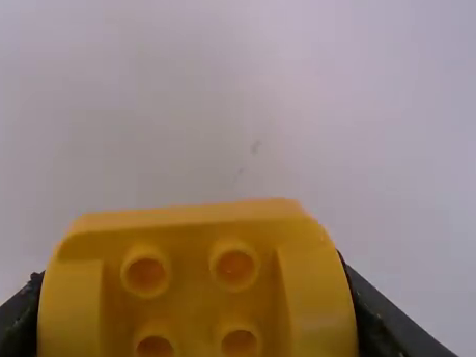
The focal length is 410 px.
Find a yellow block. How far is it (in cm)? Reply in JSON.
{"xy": [225, 296], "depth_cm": 7.8}
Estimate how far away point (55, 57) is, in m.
0.161
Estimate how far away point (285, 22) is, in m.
0.151
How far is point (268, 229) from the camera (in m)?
0.079
